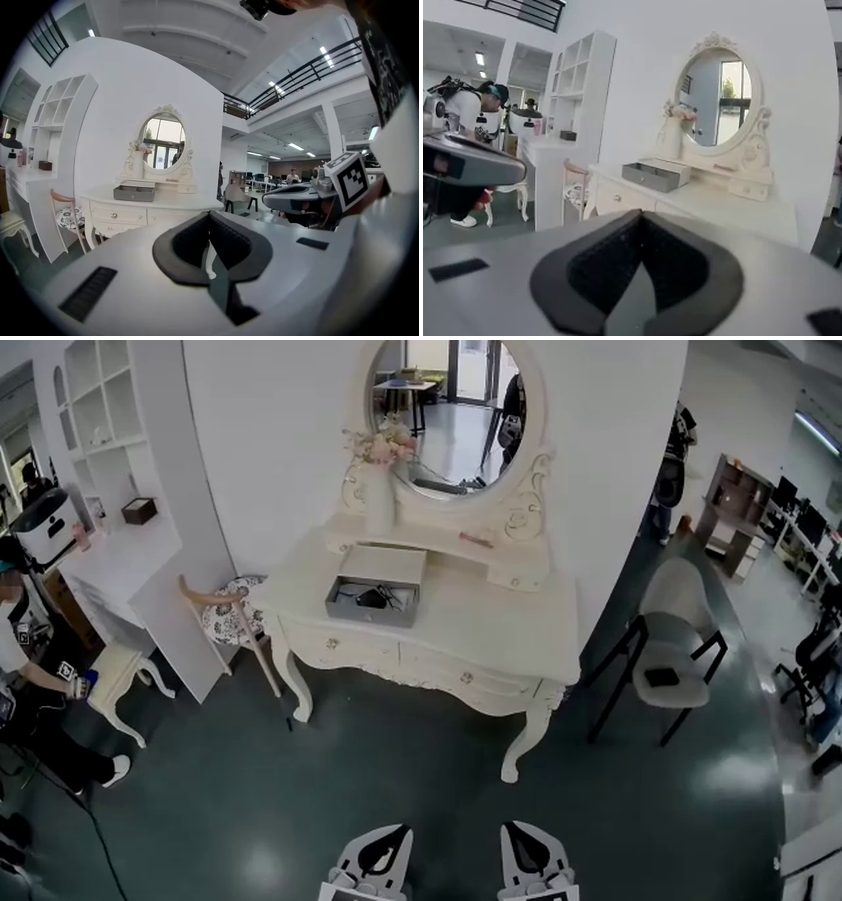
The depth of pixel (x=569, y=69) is 164 cm.
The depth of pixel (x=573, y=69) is 163 cm.
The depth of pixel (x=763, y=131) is 67 cm.
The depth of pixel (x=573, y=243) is 7 cm.
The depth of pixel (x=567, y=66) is 171 cm.
